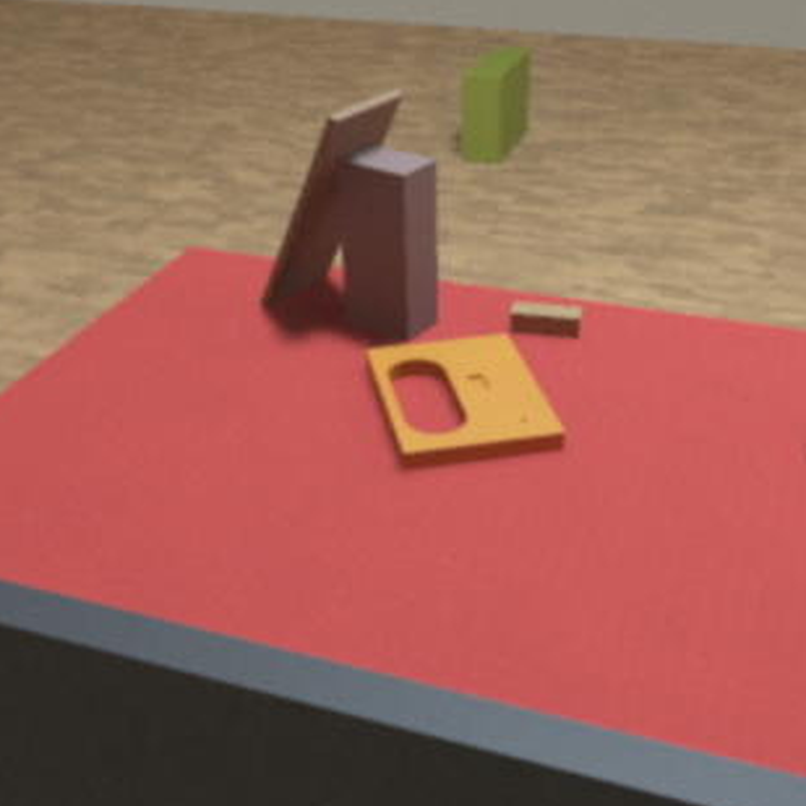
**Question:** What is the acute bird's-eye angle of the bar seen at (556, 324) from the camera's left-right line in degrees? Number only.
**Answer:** 14

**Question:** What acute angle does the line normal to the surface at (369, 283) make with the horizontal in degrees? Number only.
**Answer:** 0

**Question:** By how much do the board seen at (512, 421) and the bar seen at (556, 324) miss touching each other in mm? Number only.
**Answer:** 33

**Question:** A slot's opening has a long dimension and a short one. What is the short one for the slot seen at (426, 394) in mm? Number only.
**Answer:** 48

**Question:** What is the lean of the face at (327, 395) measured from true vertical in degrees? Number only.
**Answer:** 90

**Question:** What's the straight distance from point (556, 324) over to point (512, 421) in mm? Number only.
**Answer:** 173

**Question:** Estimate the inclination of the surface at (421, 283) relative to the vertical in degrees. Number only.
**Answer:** 0

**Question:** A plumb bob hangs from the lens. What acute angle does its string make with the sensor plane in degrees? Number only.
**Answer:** 31

